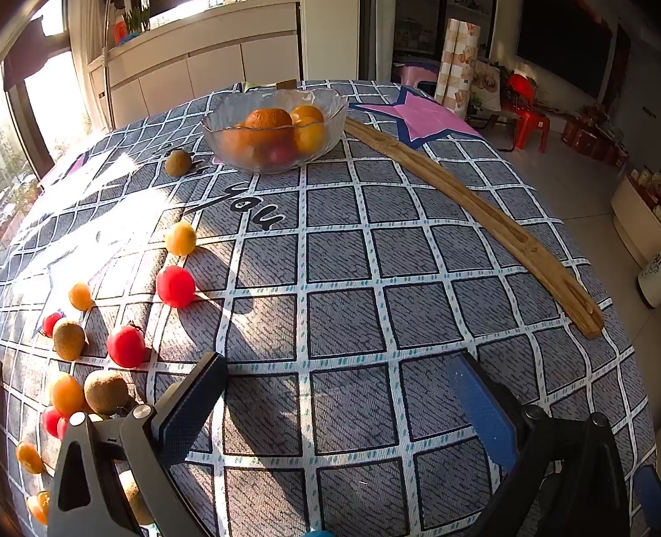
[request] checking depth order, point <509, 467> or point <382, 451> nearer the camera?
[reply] Point <509, 467>.
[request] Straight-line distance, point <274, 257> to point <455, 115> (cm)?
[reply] 32.2 centimeters.
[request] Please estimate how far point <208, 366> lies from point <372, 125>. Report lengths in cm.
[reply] 28.1 centimeters.
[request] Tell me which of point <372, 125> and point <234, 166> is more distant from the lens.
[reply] Point <372, 125>.
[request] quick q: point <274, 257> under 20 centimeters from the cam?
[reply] Yep.
